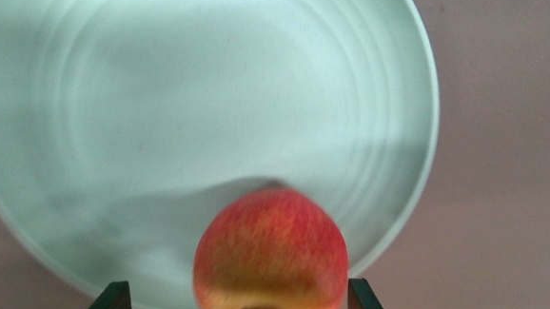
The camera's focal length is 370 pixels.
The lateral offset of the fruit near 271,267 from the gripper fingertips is 1.4 centimeters right.
